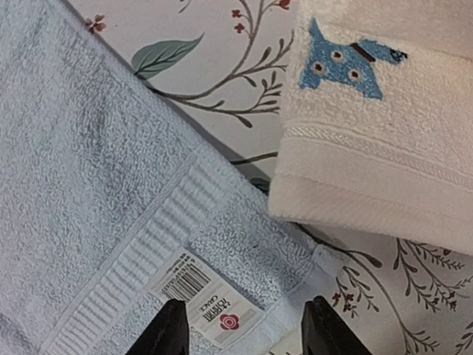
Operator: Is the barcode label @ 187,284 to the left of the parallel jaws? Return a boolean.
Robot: True
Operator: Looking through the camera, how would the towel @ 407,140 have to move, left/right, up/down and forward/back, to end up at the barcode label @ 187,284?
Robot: 8.3 centimetres left; 6.4 centimetres down; 3.2 centimetres forward
